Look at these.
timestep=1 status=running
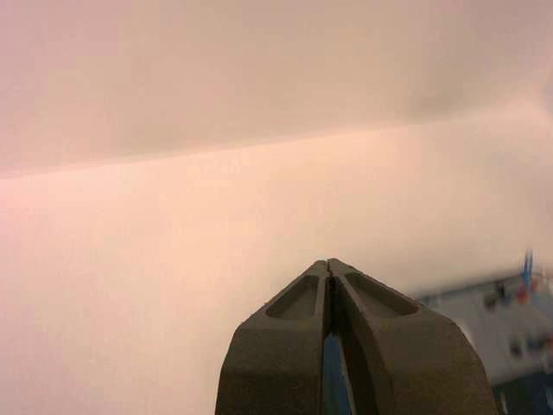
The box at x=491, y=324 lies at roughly 41 cm from the camera.
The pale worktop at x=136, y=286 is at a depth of 51 cm.
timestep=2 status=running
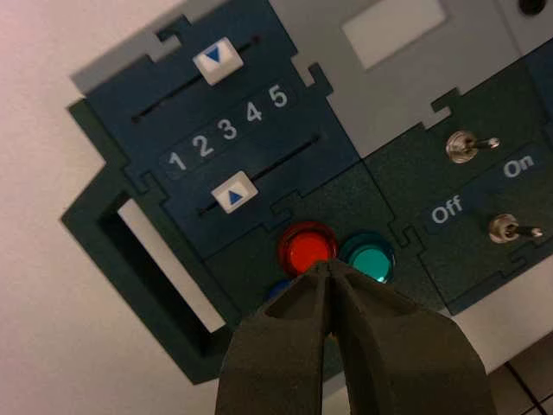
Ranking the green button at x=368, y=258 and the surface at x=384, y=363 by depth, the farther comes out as the green button at x=368, y=258.
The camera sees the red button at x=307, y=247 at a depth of 20 cm.
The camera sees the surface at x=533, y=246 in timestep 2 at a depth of 21 cm.
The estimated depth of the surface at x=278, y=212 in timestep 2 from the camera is 20 cm.
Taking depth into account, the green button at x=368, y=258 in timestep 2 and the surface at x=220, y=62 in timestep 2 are 12 cm apart.
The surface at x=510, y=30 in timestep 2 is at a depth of 19 cm.
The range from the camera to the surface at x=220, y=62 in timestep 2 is 17 cm.
